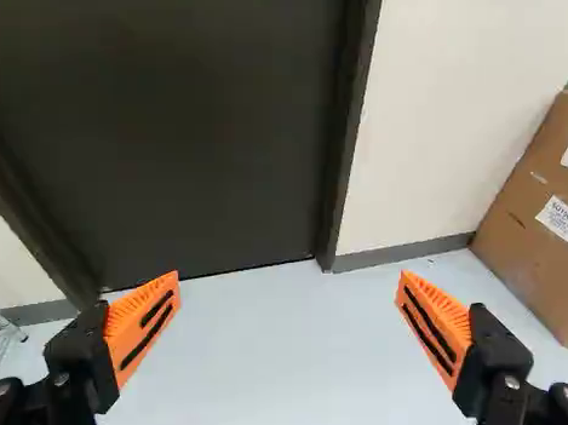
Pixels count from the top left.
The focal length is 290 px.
Along the viewing direction, how far away is the point at [494, 164], in inches? about 40.8 inches
Find the distance between the point at [349, 299] and the camera. Use inches. about 42.3 inches
How far is the dark door near [151, 92] to the point at [337, 160], in inches? about 21.4 inches
Judging from the image, how far is the point at [349, 299] from the point at [539, 237], in inches? about 26.5 inches
How far from the camera would you say the dark door near [151, 92] is, in inches? about 28.4 inches
Compute the depth of the point at [69, 161] in camera coordinates. Use inches. about 30.9 inches
What is the depth value of the point at [231, 76], in inches? about 28.9 inches
What distance is the point at [196, 227] from the camera at, in inches? about 39.9 inches
